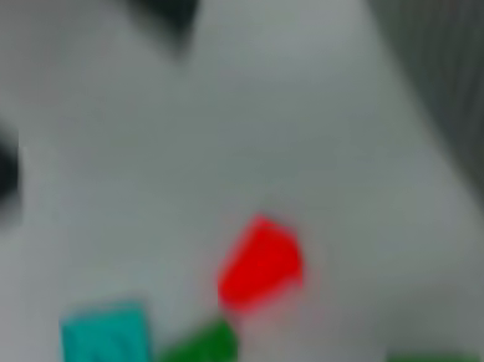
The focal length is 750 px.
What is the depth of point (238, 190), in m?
0.312
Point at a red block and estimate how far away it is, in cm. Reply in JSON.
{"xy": [265, 263], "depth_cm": 28.5}
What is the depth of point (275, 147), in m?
0.318
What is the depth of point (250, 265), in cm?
28.5
